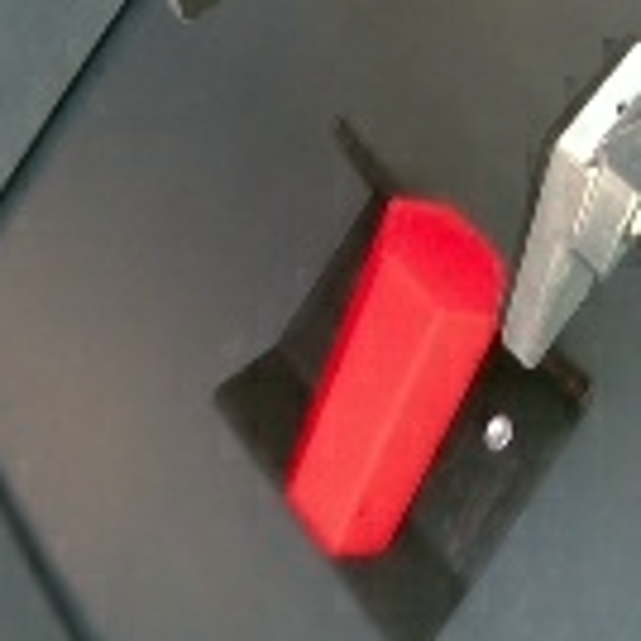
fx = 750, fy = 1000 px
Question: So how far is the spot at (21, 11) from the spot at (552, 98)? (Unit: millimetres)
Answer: They're about 277 mm apart.

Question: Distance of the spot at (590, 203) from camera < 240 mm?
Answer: Yes

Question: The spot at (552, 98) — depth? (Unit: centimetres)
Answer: The spot at (552, 98) sits about 33.5 cm away.

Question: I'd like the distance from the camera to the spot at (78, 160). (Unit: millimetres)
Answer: Looks like 410 mm.

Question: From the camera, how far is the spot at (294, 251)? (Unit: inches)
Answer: I'd say 14.4 in.

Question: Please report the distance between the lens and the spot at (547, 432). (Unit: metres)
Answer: 0.314 m, roughly.

